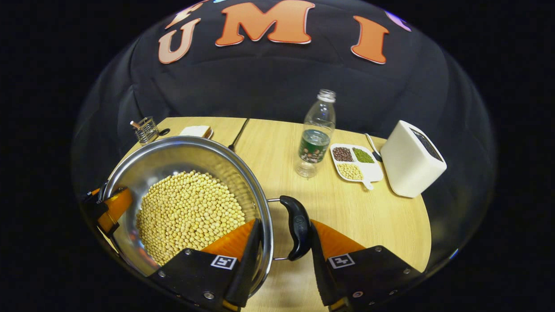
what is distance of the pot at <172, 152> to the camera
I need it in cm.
Roughly 18.9 cm
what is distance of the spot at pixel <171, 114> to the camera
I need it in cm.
Roughly 58.4 cm
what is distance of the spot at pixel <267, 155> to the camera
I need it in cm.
Roughly 41.4 cm
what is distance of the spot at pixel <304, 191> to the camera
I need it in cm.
Roughly 32.5 cm
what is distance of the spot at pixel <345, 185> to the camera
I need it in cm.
Roughly 33.9 cm
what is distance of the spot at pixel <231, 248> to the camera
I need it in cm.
Roughly 7.8 cm
